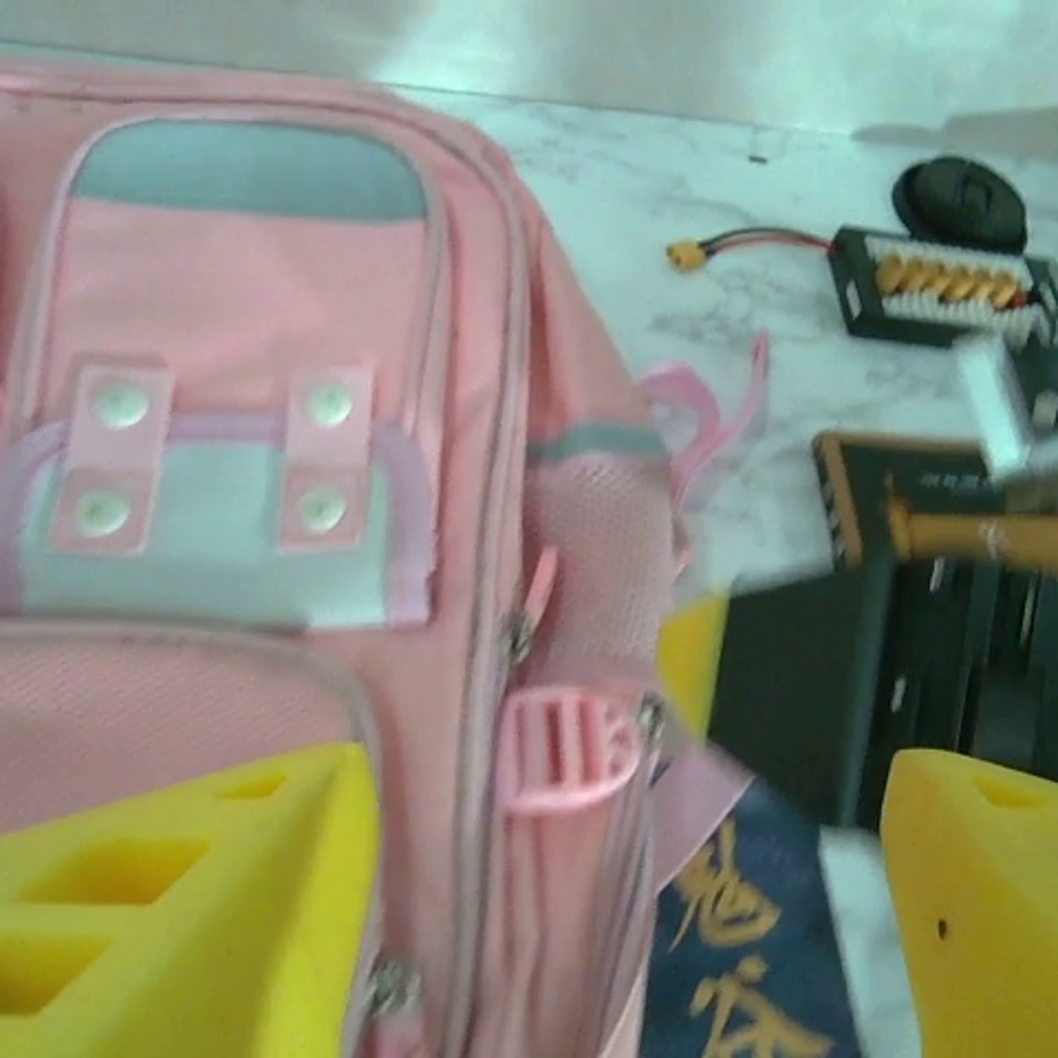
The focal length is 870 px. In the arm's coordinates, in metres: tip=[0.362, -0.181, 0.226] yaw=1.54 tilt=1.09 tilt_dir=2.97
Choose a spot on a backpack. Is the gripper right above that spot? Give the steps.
Backpack: at (296, 457)
Where the gripper would land: (480, 935)
Gap right in the image ~ -0.068 m
Gap up in the image ~ 0.124 m
Image right, in the arm's axes = (cos(yaw), sin(yaw)) = (cos(1.54), sin(1.54)) = (0.031, 1.000)
Image up, in the arm's axes = (-sin(yaw), cos(yaw)) = (-1.000, 0.031)
Move = gap right * image right + gap up * image up = -0.068 * (0.031, 1.000) + 0.124 * (-1.000, 0.031) = (-0.126, -0.064) m
Target = tip + move = (0.362, -0.181) + (-0.126, -0.064) = (0.236, -0.245) m
Length of the move = sqrt((-0.126)**2 + (-0.064)**2) = 0.141 m
Lined up (within 0.02 m)? 0.141 >= 0.02, so no
